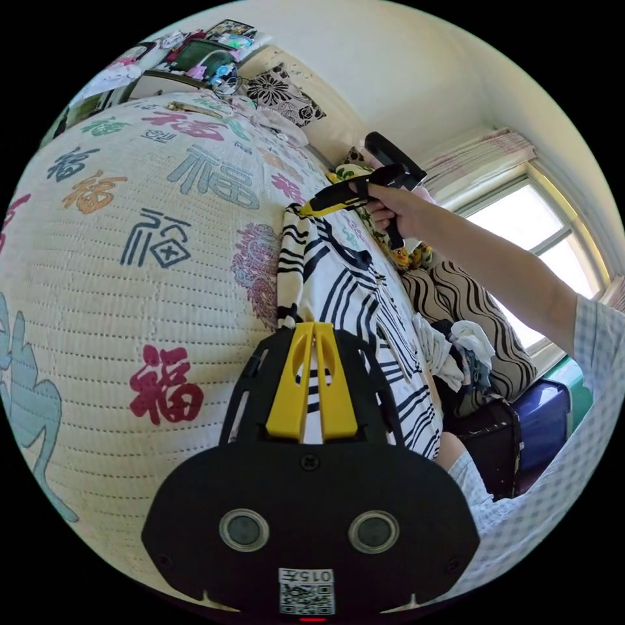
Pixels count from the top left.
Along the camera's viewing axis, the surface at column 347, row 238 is 59 cm out.
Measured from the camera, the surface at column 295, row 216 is 33 cm away.
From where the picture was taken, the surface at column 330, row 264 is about 37 cm away.
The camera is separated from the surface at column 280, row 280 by 23 cm.
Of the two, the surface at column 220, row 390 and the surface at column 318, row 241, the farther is the surface at column 318, row 241.
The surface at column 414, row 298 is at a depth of 132 cm.
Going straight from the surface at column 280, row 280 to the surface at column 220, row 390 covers 15 cm.
